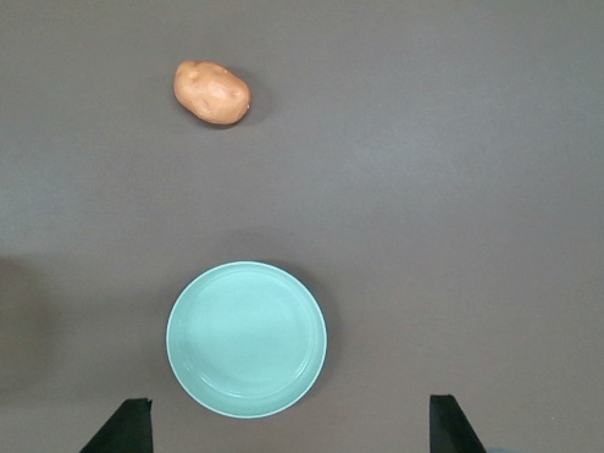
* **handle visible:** Nope
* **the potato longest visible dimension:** 9.2cm
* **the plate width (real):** 19.9cm
